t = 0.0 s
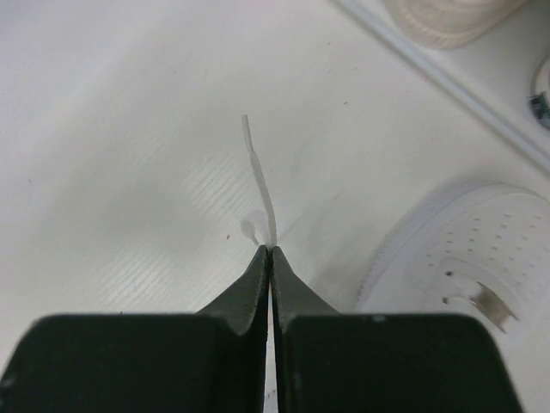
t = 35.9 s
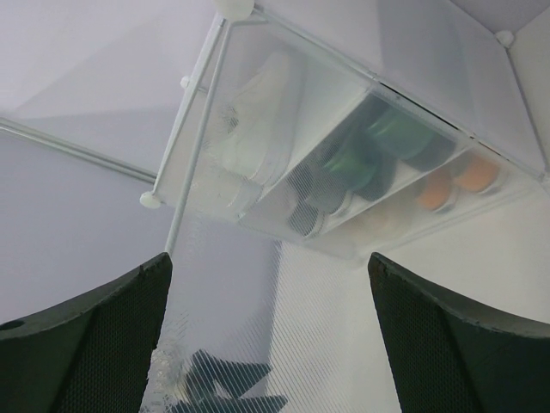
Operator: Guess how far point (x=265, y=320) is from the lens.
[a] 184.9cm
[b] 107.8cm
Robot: b
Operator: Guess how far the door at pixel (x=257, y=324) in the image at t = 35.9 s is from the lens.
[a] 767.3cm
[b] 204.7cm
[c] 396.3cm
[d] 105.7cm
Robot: d
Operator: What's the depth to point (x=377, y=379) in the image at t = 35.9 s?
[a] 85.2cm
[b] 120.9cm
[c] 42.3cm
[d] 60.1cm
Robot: d
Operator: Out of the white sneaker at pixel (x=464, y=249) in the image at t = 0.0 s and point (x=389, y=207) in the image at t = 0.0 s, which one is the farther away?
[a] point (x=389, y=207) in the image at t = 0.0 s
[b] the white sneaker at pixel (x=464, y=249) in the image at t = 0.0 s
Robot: a
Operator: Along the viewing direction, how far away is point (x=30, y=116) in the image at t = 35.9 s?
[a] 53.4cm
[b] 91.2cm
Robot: b
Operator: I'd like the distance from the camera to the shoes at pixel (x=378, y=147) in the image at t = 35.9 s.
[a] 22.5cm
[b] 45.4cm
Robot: b
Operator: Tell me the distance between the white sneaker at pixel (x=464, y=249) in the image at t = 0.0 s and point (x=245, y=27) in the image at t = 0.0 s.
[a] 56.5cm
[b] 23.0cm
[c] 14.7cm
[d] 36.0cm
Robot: b
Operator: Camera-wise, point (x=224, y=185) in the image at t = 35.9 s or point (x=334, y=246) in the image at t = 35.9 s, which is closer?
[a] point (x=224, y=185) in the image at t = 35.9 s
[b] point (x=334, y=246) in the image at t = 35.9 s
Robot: a
